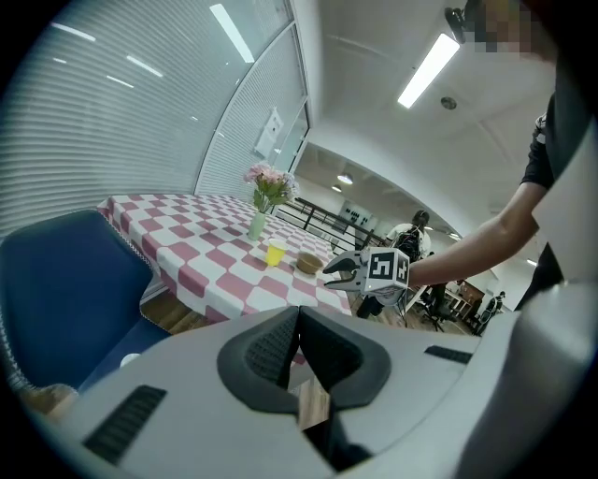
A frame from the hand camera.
1. Find the depth of pixel (x=357, y=178). [metres] Format: JSON
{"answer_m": 3.961}
2. Compute the norm of the vector from pixel (x=422, y=302) to pixel (x=188, y=145). [metres] Format: JSON
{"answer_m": 4.683}
3. Distance of pixel (x=208, y=192) from the lens in metres? Format: JSON
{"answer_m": 0.978}
4. What distance is pixel (x=359, y=273) from the camera at in metres? Format: JSON
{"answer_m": 0.311}
5. Find the distance between pixel (x=188, y=145) and the camera. [metres] Format: JSON
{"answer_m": 0.615}
